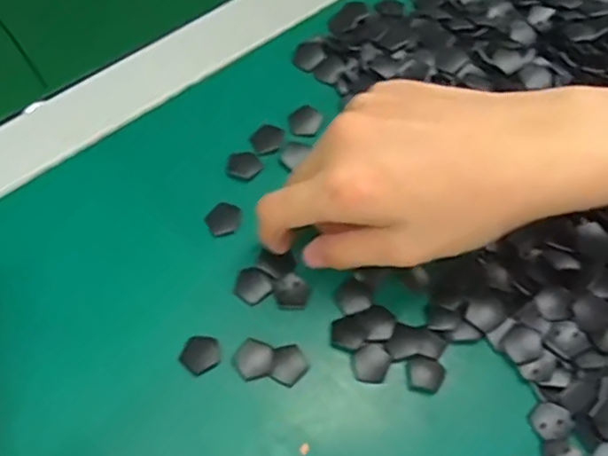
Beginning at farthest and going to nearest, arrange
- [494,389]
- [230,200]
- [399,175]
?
[230,200]
[494,389]
[399,175]

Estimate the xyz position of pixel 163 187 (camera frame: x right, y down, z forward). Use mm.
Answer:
(-76, -22, 341)

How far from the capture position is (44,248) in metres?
0.315

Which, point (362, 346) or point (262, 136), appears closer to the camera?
point (362, 346)

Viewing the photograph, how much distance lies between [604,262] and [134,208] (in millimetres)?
242

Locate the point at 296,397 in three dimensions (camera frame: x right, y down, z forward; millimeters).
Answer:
(-4, 81, 300)

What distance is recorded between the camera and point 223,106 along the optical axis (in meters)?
0.365

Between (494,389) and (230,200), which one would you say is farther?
(230,200)

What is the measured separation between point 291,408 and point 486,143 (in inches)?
5.92

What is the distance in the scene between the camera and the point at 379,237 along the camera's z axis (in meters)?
0.270

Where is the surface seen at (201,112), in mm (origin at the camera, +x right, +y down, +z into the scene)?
(-59, -66, 362)

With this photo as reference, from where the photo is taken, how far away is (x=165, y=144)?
1.154ft

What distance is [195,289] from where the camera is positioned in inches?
12.56

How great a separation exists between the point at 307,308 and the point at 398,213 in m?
0.087

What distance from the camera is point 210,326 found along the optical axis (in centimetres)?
31.2

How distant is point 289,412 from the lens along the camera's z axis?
299 millimetres

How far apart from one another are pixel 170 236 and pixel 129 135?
6.6 cm

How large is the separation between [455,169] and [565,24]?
0.194 m

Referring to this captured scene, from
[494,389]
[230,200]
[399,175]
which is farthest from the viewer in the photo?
[230,200]

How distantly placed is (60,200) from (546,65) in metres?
0.284

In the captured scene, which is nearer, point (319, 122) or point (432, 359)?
point (432, 359)

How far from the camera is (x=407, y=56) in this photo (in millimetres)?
379

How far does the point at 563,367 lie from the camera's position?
308mm
